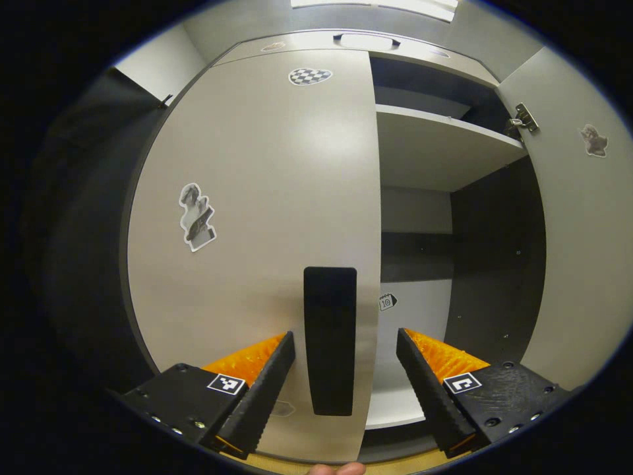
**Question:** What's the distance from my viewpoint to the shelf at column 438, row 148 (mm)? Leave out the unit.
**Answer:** 233

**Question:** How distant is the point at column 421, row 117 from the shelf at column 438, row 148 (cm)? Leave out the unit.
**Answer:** 8.6

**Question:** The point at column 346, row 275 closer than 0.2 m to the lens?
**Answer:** Yes.

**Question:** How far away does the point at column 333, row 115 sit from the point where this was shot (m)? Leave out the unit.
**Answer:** 0.157

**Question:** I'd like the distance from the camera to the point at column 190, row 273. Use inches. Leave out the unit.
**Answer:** 6.0

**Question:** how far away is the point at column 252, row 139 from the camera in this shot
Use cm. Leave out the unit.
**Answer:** 16.0

